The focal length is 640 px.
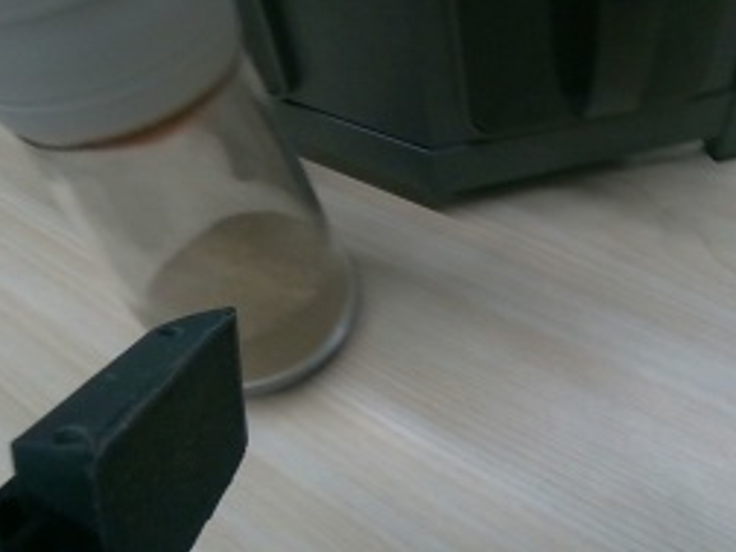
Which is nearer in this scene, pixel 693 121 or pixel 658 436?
pixel 658 436

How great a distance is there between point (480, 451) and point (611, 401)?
42 millimetres

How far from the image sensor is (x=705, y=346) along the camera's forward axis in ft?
0.601

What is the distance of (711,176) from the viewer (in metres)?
0.230

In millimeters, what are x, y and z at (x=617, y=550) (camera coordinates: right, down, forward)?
(64, 71, 155)

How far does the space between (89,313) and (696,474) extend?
210mm

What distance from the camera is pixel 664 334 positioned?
189 millimetres

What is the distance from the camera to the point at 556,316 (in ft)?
0.668

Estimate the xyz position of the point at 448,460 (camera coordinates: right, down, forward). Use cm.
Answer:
(2.4, 5.3, 18.1)

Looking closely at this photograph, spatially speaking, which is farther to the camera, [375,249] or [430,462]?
[375,249]

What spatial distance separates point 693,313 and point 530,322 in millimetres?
52

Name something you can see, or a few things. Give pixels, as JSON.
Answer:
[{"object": "dark grey tray", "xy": [518, 65]}, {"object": "jar", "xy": [159, 167]}]

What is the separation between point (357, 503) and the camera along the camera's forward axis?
178 mm

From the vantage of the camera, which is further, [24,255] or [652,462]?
[24,255]

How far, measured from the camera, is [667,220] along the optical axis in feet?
0.721

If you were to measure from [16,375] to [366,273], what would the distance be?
0.123 metres

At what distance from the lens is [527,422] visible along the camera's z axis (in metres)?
0.183

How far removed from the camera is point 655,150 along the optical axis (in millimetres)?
247
